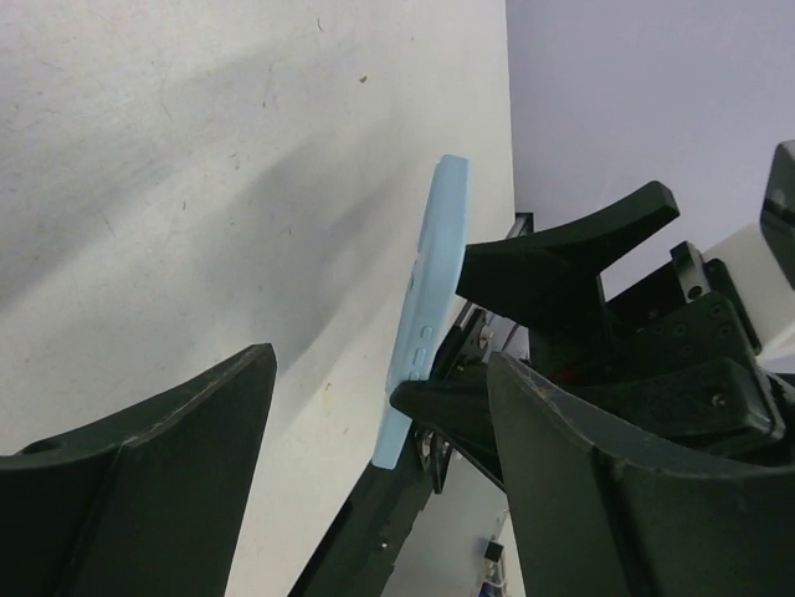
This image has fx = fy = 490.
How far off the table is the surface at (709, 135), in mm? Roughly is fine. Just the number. 213
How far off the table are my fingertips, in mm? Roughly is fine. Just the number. 119
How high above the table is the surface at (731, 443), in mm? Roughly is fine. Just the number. 217
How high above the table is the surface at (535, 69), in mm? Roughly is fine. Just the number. 19
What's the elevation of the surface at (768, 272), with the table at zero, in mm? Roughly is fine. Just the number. 225
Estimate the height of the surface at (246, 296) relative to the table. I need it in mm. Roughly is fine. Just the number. 0
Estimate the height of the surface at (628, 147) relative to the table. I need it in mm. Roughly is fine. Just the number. 130
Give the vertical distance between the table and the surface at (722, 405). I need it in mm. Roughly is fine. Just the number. 213
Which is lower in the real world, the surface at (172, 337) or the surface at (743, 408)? surface at (172, 337)
